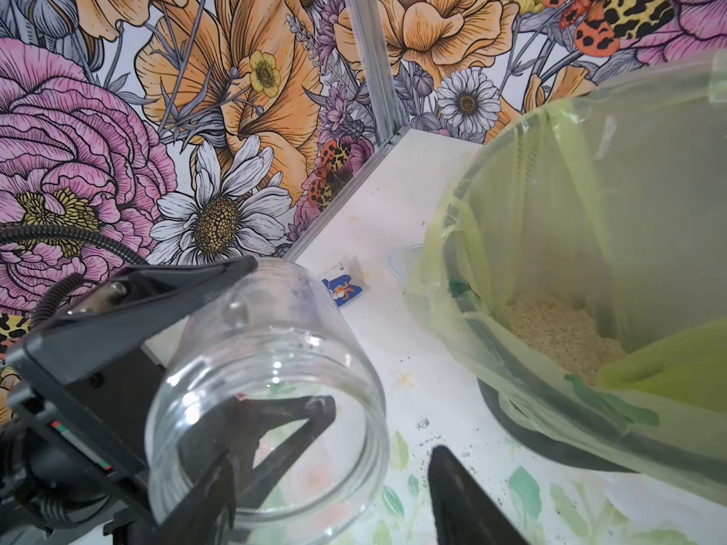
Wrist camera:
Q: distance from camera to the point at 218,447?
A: The point at 218,447 sits about 10.1 centimeters away.
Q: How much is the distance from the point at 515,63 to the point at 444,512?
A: Looks like 57.8 centimeters.
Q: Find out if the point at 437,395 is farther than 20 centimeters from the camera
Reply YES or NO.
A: YES.
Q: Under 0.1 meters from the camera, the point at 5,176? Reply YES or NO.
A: NO.
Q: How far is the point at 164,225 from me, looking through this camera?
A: I'd say 45.3 centimeters.
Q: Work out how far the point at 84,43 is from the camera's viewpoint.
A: About 32.1 centimeters from the camera.
